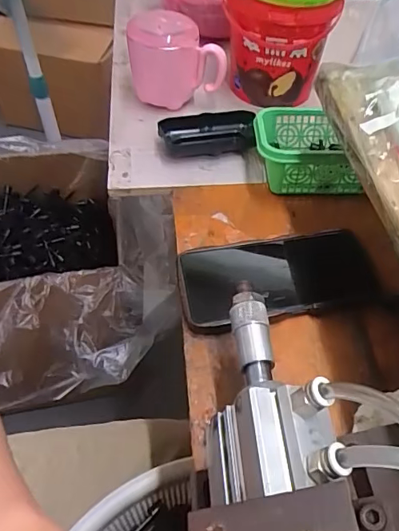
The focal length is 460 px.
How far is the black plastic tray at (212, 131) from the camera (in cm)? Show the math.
Endpoints: (160, 138), (254, 131)
True size ≈ 10.6 cm
Size in pixels = √((254 − 160)² + (138 − 131)²) = 94 px
Distance from the camera = focal length × true size ÷ size in pixels = 460 × 10.6 ÷ 94 = 51.9 cm
